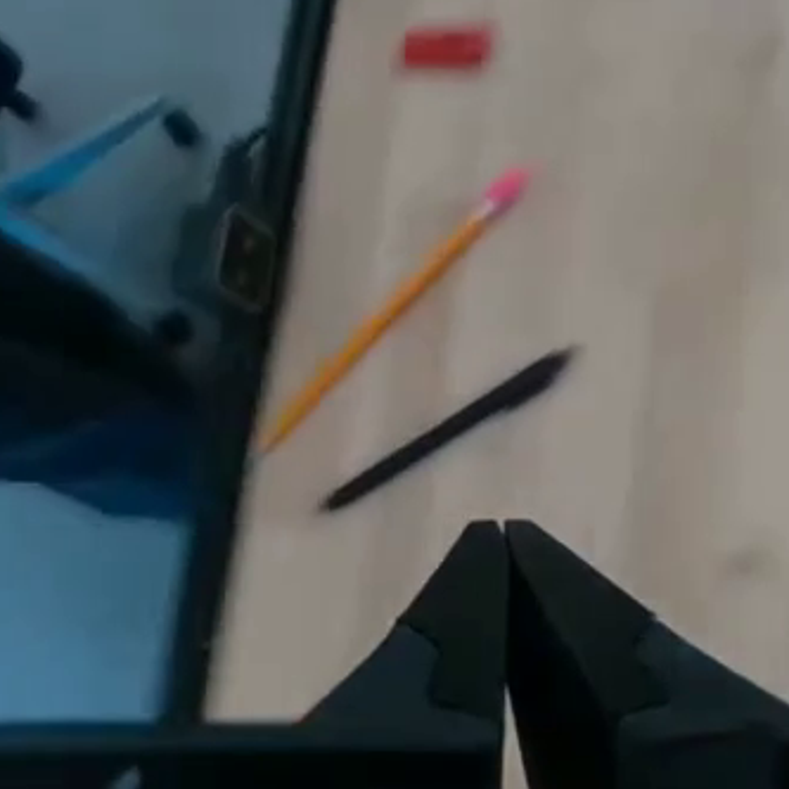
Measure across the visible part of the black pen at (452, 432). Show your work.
Real span ≈ 14.2 cm
Edge pixels: (328, 511), (570, 357)
Span in pixels = √((570 − 328)² + (511 − 357)²) = 287 px
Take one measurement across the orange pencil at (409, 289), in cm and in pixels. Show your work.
Real span ≈ 19.6 cm
Edge pixels: (261, 443), (524, 171)
Span in pixels = √((524 − 261)² + (443 − 171)²) = 378 px
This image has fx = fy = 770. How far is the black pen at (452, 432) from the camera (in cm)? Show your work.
Distance = focal length × real span / span in pixels = 770 × 14.2 / 287 = 38.1 cm
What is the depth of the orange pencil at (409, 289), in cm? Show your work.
Distance = focal length × real span / span in pixels = 770 × 19.6 / 378 = 39.9 cm
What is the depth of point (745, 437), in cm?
34.8
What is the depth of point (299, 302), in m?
0.413
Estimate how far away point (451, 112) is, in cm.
41.2
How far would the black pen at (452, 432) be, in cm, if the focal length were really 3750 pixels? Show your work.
Distance = focal length × real span / span in pixels = 3750 × 14.2 / 287 = 185.5 cm
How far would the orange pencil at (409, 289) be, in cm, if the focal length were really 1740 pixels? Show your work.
Distance = focal length × real span / span in pixels = 1740 × 19.6 / 378 = 90.2 cm
